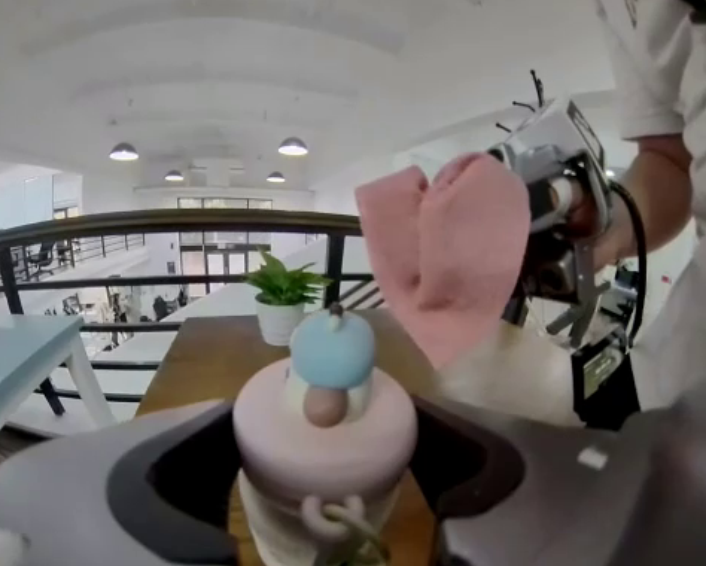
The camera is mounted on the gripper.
Question: Quick one: depth of point 423,283?
a) 197 mm b) 118 mm c) 71 mm
Answer: b

Question: Which one's further back, point 408,383 or point 438,219?
a) point 408,383 b) point 438,219
Answer: a

Question: If I drew a straight line from point 212,346 to point 209,240, how long would it be?
a) 2074 mm b) 4056 mm c) 15507 mm d) 7931 mm
Answer: d

Question: Can you tell how far the cloth at 446,252 is from the camera?
a) 12 mm b) 25 mm c) 105 mm d) 51 mm
Answer: c

